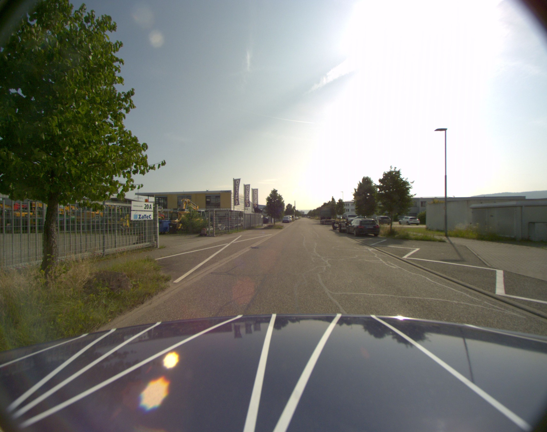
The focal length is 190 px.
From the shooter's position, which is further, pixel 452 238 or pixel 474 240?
pixel 452 238

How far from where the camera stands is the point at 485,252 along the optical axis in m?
8.86

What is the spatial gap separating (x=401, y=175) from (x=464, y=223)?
8748mm

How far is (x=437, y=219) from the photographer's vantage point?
21476 millimetres

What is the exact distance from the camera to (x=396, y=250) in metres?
9.93

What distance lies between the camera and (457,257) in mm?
7950

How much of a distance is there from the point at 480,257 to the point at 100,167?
12477 mm

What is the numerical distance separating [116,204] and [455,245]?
50.5ft

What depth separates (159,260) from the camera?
24.0 ft

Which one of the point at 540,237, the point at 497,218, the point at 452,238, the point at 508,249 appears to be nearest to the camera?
the point at 508,249

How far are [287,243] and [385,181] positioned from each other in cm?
999

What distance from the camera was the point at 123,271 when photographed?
16.0ft

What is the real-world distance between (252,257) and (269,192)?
20.6m

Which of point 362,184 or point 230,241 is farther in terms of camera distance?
point 362,184

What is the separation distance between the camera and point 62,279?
3.25 metres

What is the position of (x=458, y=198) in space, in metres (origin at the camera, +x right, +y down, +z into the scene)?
(53.90, -5.63, 56.27)

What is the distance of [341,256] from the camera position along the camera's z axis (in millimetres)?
8484

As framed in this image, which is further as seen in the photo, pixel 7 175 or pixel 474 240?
pixel 474 240

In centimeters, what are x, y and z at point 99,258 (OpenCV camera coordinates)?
(-616, 141, 676)

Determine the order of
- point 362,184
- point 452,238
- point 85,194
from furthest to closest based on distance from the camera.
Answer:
1. point 362,184
2. point 452,238
3. point 85,194

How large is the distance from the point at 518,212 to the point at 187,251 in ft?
59.9

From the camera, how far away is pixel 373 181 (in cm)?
2223

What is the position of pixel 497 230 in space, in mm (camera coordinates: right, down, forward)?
(13934, 771, 12008)
